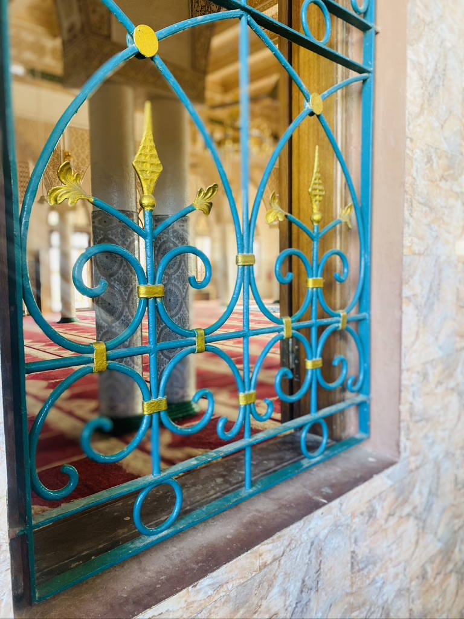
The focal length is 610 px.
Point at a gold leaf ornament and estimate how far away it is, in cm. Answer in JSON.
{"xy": [68, 187], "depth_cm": 100.5}
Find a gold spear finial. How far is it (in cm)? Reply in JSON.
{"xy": [147, 161], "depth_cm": 108.3}
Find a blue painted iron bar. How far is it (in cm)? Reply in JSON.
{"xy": [246, 234], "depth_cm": 125.5}
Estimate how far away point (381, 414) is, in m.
1.611
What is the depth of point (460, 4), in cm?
171.5
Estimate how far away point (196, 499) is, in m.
1.334
